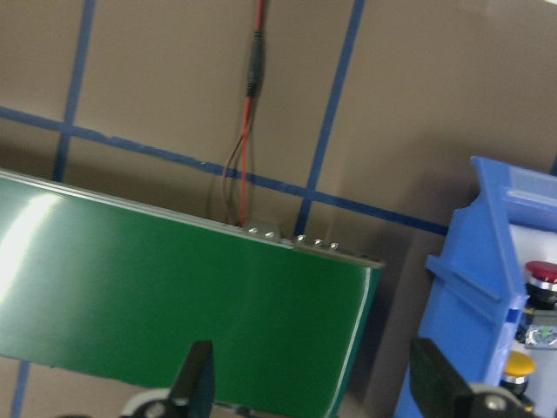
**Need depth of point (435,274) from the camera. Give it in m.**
0.417

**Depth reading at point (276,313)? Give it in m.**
0.343

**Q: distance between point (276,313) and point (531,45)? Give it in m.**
0.347

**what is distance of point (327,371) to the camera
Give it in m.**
0.352

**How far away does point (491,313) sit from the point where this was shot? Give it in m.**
0.296

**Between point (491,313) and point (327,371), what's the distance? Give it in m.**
0.142

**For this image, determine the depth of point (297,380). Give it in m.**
0.352

